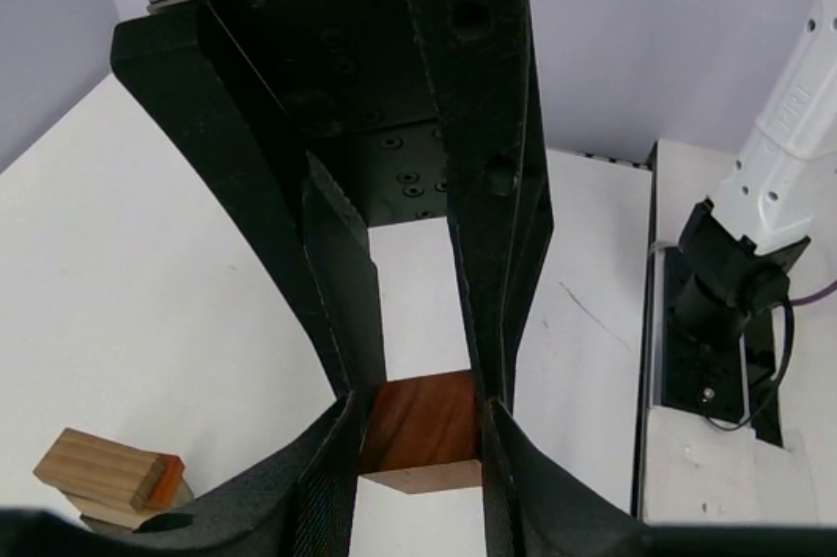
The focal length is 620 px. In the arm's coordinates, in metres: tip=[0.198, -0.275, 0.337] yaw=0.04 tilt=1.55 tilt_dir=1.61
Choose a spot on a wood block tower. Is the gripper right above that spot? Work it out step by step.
Wood block tower: at (107, 472)
Spot straight below the gripper: (419, 420)
Error right in the picture ≈ -0.169 m
Error up in the picture ≈ 0.068 m (measured parallel to the ground, though from here the point appears below the landing spot)
Picture right, in the arm's axes = (cos(yaw), sin(yaw)) = (cos(0.04), sin(0.04)) = (0.999, 0.040)
Picture up, in the arm's axes = (-sin(yaw), cos(yaw)) = (-0.040, 0.999)
Move = error right * picture right + error up * picture up = -0.169 * (0.999, 0.040) + 0.068 * (-0.040, 0.999) = (-0.172, 0.061) m
New position = tip + move = (0.198, -0.275) + (-0.172, 0.061) = (0.026, -0.214) m
Distance to move = sqrt((-0.172)^2 + 0.061^2) = 0.182 m
Lined up (within 0.02 m)? 0.182 >= 0.02, so no
